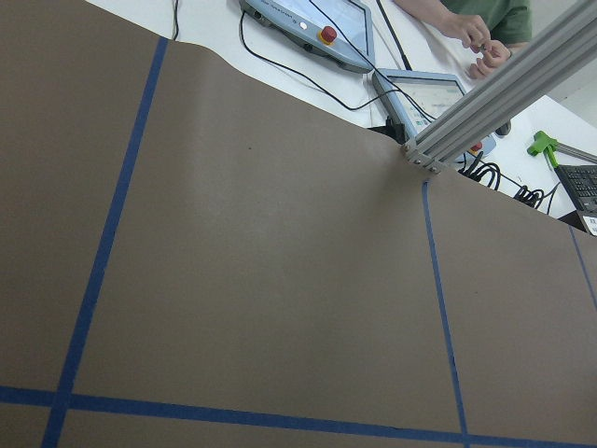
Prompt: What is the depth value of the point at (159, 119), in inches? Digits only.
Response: 17.6

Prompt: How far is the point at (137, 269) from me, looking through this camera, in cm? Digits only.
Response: 36.6

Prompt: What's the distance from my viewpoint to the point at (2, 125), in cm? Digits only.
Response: 36.0

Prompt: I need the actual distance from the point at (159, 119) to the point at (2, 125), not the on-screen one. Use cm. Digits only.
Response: 13.7

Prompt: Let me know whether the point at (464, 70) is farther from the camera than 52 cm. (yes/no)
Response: yes

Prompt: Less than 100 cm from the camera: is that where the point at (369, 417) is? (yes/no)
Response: yes

